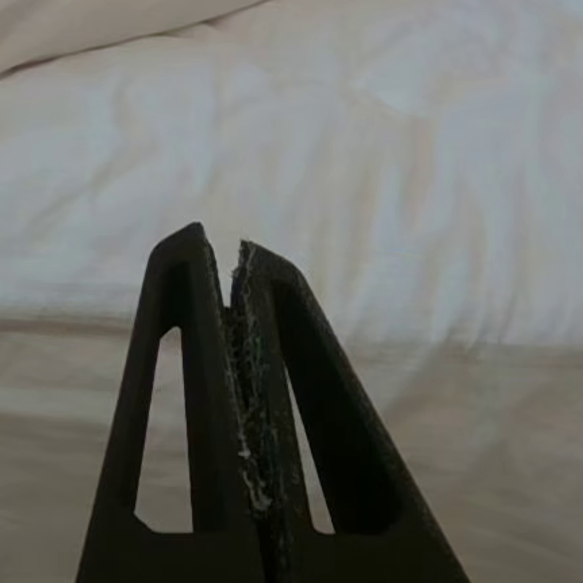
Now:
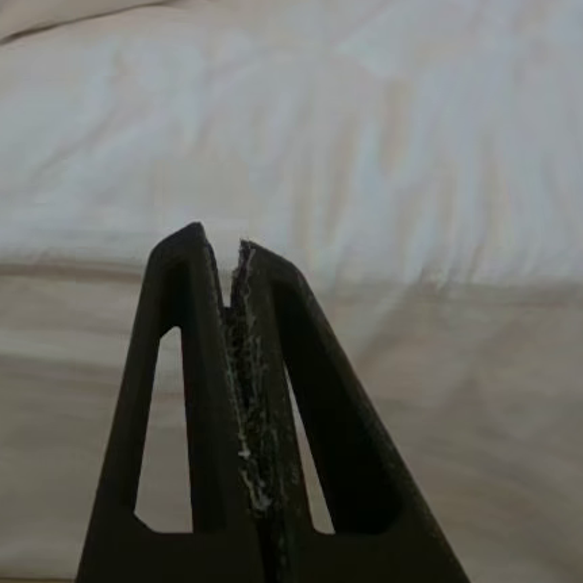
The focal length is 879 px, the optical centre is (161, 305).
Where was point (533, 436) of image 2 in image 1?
[565, 502]
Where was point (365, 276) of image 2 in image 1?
[388, 335]
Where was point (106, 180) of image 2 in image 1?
[109, 229]
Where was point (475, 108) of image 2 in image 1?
[503, 150]
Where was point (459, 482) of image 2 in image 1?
[484, 547]
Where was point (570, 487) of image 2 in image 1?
out of view
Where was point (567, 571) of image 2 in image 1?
out of view
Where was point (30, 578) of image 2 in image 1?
out of view
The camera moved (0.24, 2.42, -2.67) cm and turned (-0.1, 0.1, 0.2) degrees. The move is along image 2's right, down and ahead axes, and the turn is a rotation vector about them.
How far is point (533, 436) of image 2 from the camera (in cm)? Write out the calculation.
Match in image 1: (565, 502)
Lens distortion: small
Without the rotation = (565, 502) rotated by (0.1, -0.1, -0.2) degrees = (564, 499)
Shift in y = 499 − 436 = 63 px
Pixels from centre = 499 − 305 = 194 px
Depth = (focal length × move down − pixels from centre × move ahead) ÷ shift = (879 × 2.42 − 194 × (-2.67)) ÷ 63 = (2127.18 − (-517.98)) ÷ 63 = 2645.16 ÷ 63 = 42.0 cm
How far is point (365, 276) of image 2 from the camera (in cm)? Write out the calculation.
Match in image 1: (388, 335)
Lens distortion: small
Without the rotation = (388, 335) rotated by (0.1, -0.1, -0.2) degrees = (386, 333)
Shift in y = 333 − 276 = 57 px
Pixels from centre = 333 − 305 = 28 px
Depth = (focal length × move down − pixels from centre × move ahead) ÷ shift = (879 × 2.42 − 28 × (-2.67)) ÷ 57 = (2127.18 − (-74.76)) ÷ 57 = 2201.94 ÷ 57 = 38.6 cm
